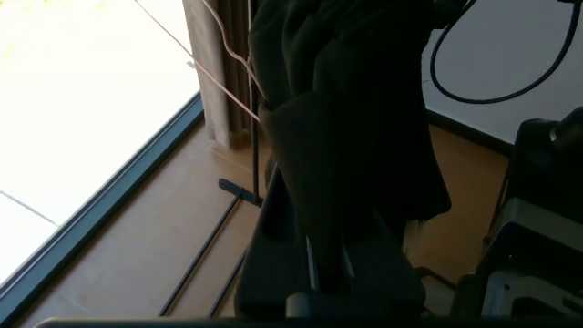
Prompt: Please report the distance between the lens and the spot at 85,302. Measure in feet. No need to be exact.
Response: About 4 feet.

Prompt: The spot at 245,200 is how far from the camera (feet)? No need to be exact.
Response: About 4 feet.

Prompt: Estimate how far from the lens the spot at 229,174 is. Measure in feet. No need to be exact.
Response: About 5 feet.

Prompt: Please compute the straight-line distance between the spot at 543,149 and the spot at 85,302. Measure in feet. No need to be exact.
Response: About 5 feet.

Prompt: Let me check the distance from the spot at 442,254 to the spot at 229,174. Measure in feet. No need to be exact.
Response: About 3 feet.

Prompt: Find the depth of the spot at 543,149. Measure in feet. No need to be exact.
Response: About 2 feet.

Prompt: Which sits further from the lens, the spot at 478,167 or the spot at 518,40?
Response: The spot at 478,167.

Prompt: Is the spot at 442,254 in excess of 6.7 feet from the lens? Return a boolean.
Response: False

